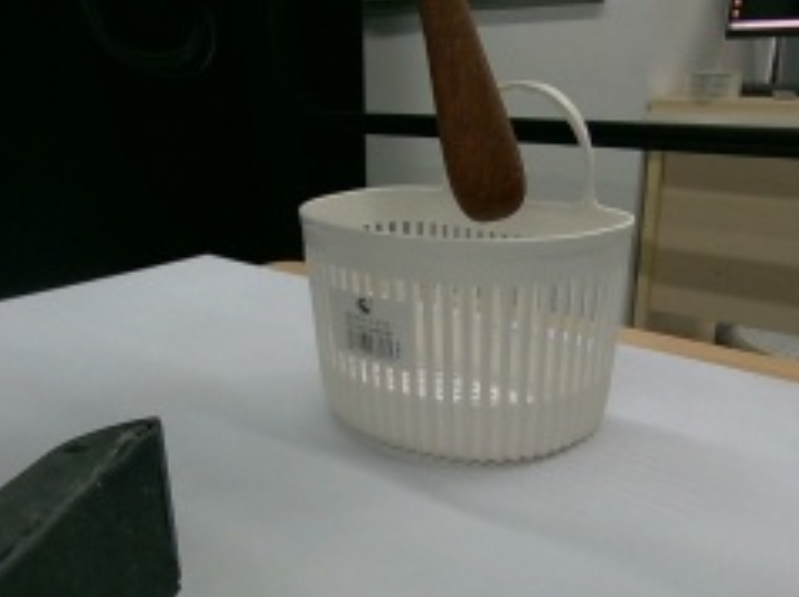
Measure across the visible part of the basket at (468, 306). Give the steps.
Real span ~ 14.0 cm
Edges: (314, 295), (628, 257)
Span in pixels = sqrt((628 - 314)**2 + (295 - 257)**2) = 316 px
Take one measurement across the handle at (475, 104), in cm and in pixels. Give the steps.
Real span ~ 2.2 cm
Edges: (439, 114), (498, 99)
Span in pixels = sqrt((498 - 439)**2 + (114 - 99)**2) = 61 px
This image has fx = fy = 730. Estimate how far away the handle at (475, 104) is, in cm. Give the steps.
Depth = focal length * real span / span in pixels = 730 * 2.2 / 61 = 26.3 cm
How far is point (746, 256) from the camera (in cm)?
140.3
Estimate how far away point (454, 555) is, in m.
0.26
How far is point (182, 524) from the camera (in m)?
0.28
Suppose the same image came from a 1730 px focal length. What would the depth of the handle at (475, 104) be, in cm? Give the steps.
Depth = focal length * real span / span in pixels = 1730 * 2.2 / 61 = 62.4 cm
